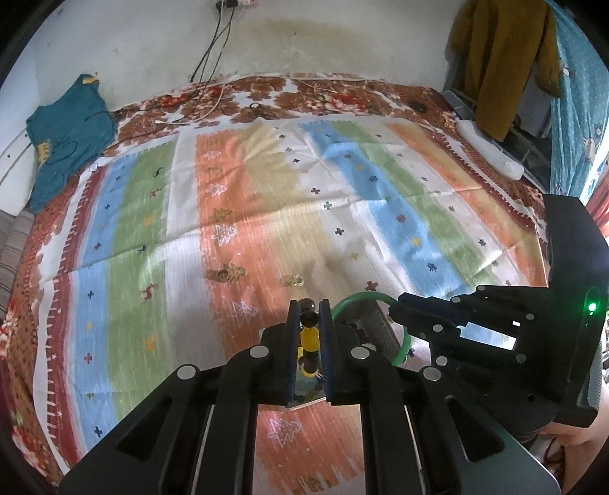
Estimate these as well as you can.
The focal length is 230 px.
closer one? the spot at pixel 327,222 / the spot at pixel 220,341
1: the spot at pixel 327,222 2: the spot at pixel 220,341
2
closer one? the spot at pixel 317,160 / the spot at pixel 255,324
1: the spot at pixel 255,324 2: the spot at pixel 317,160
1
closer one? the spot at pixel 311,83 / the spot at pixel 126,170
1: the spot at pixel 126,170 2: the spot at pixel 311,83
1
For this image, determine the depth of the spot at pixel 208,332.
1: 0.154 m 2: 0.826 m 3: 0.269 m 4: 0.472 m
3
